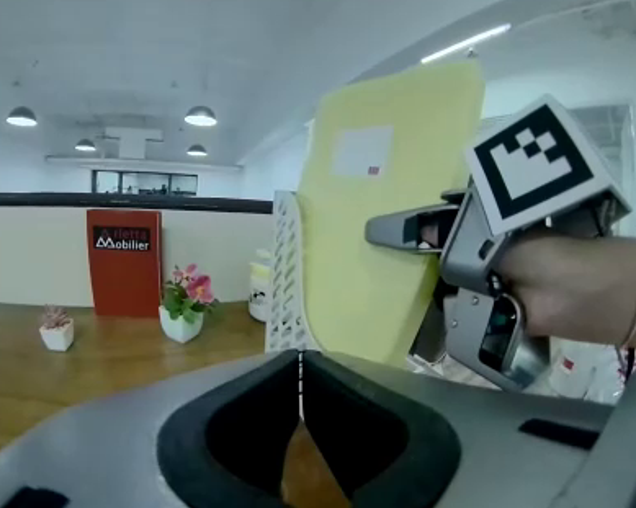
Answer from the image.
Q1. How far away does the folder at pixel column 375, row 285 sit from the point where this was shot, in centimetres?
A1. Around 23.3 centimetres.

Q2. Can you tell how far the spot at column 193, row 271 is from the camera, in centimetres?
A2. Around 44.1 centimetres.

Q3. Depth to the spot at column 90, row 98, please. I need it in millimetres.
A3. Around 3108 millimetres.

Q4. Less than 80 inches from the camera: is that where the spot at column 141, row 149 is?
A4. Nope.

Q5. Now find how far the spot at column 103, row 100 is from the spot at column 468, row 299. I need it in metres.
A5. Around 6.070 metres.

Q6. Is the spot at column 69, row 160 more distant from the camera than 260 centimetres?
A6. Yep.

